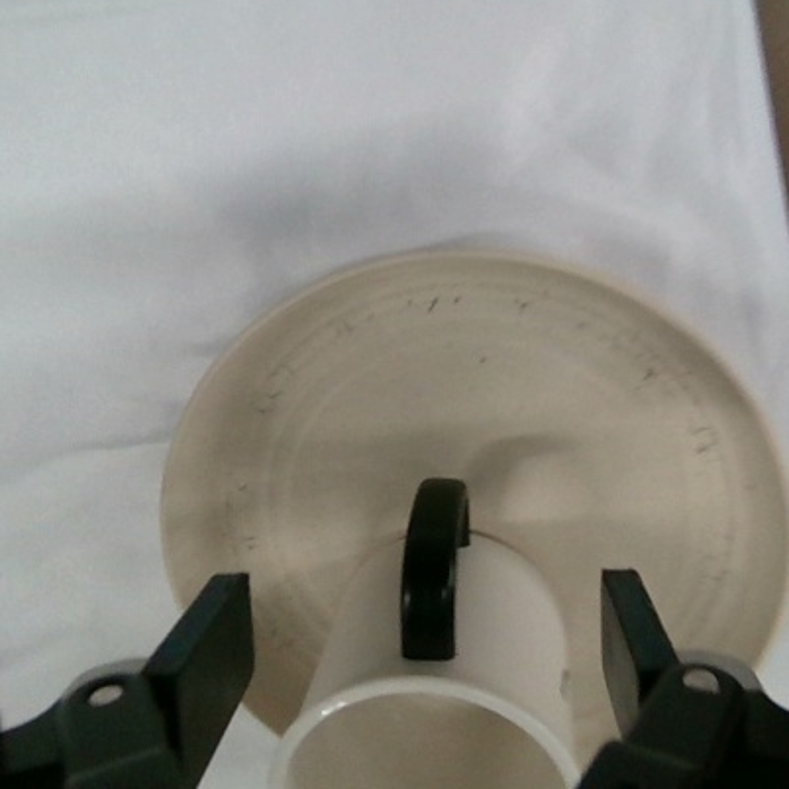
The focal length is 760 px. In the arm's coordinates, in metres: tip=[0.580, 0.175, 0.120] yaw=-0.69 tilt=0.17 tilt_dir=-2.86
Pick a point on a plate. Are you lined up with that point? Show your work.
Plate: pixel (491, 360)
Where the gripper would land: (472, 406)
Error right in the image ≈ 0.007 m
Error up in the image ≈ 0.018 m
Image right, in the arm's axes = (cos(yaw), sin(yaw)) = (cos(-0.69), sin(-0.69)) = (0.771, -0.637)
Image up, in the arm's axes = (-sin(yaw), cos(yaw)) = (0.637, 0.771)
Move = error right × image right + error up × image up = 0.007 × (0.771, -0.637) + 0.018 × (0.637, 0.771) = (0.017, 0.009) m
New position = tip + move = (0.580, 0.175) + (0.017, 0.009) = (0.597, 0.184) m
Length of the move = √(0.017² + 0.009²) = 0.019 m
Lined up (within 0.02 m)? 0.019 < 0.02, so yes
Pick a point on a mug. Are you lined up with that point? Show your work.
Mug: pixel (511, 631)
Where the gripper would land: (472, 406)
Error right in the image ≈ 0.015 m
Error up in the image ≈ -0.061 m
Image right, in the arm's axes = (cos(yaw), sin(yaw)) = (cos(-0.69), sin(-0.69)) = (0.771, -0.637)
Image up, in the arm's axes = (-sin(yaw), cos(yaw)) = (0.637, 0.771)
Move = error right × image right + error up × image up = 0.015 × (0.771, -0.637) + (-0.061) × (0.637, 0.771) = (-0.027, -0.057) m
New position = tip + move = (0.580, 0.175) + (-0.027, -0.057) = (0.553, 0.118) m
Length of the move = √((-0.027)² + (-0.057)²) = 0.063 m
Lined up (within 0.02 m)? 0.063 ≥ 0.02, so no
